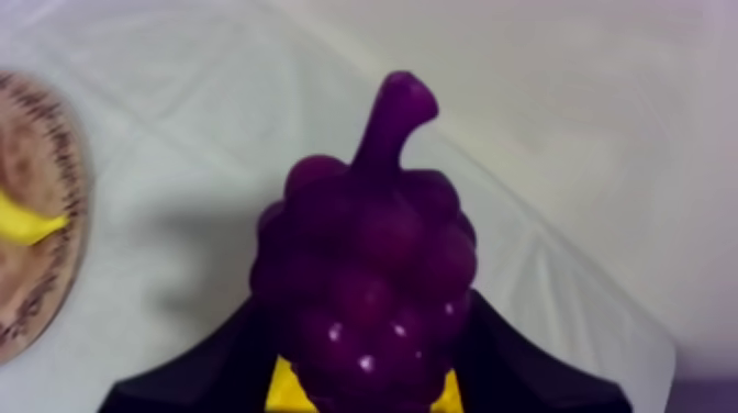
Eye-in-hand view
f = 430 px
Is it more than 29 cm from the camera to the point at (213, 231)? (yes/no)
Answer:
Yes.
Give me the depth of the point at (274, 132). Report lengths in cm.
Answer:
42.6 cm.
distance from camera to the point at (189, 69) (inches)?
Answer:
15.8 in.
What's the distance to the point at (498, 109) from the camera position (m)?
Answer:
0.447 m.
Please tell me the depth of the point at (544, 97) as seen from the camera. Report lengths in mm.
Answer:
408 mm.
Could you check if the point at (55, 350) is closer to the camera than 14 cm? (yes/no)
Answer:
No.
